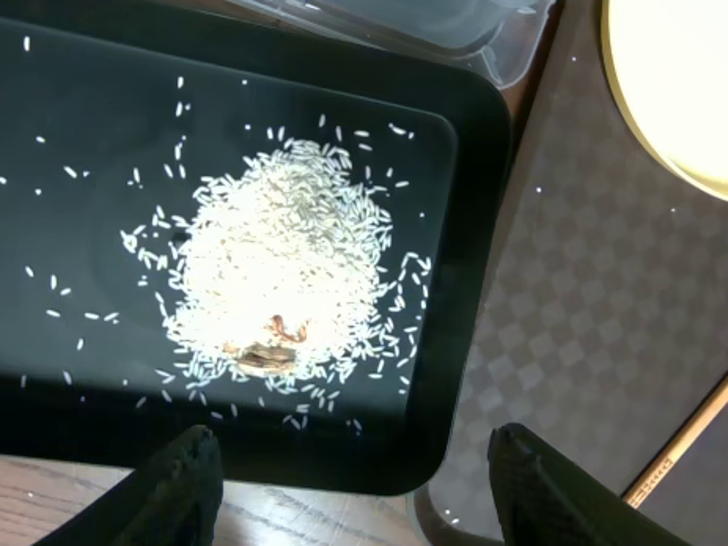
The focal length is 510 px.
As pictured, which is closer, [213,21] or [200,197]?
[213,21]

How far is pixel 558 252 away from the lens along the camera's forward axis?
10.36 inches

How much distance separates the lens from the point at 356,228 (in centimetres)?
24.8

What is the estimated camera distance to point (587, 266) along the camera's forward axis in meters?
0.267

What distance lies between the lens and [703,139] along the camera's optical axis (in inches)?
10.45

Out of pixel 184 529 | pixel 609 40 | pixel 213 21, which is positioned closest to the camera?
pixel 184 529

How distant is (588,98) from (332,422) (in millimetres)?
207

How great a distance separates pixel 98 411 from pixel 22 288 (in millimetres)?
66

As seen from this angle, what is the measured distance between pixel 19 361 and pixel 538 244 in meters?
0.256

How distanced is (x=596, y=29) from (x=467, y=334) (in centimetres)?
16.3

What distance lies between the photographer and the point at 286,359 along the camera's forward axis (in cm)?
24.9

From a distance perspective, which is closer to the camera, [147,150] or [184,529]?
[184,529]

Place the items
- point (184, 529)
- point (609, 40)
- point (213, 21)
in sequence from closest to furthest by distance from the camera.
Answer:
point (184, 529)
point (213, 21)
point (609, 40)

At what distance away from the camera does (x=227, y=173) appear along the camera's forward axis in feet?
0.770

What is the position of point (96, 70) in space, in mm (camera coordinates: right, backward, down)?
(-118, -220, -89)

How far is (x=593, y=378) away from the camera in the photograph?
0.902 ft

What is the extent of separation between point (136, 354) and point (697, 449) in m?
0.307

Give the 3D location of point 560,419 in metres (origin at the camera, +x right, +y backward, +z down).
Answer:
(0.105, -0.275, 0.078)

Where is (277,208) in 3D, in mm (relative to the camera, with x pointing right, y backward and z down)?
(-41, -240, -30)

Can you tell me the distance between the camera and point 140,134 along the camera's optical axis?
8.92 inches

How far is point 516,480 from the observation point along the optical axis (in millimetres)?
83

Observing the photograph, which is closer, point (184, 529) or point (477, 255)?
point (184, 529)

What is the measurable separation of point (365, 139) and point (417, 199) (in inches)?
1.51
